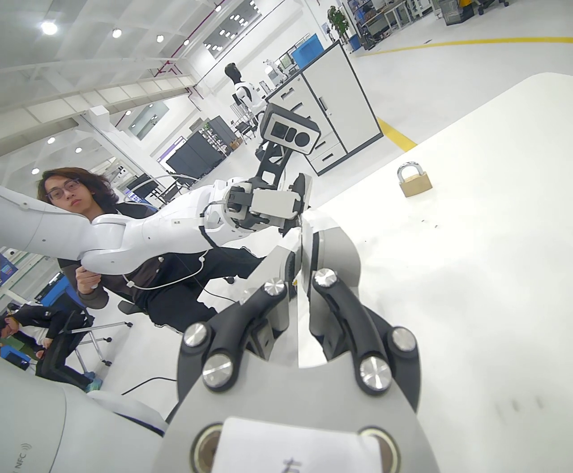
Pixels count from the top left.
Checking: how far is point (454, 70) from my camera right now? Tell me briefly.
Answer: 209 centimeters or so.
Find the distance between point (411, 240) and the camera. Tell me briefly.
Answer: The camera is 31 centimeters from point (411, 240).
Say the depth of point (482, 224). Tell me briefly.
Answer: It's about 26 centimeters away.
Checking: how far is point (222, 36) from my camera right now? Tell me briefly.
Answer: Approximately 517 centimeters.
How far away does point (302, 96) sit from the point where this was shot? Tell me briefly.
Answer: Depth: 191 centimeters.
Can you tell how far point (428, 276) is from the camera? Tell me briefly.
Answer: I'd say 26 centimeters.
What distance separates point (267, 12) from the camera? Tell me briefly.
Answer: Point (267, 12) sits about 497 centimeters away.
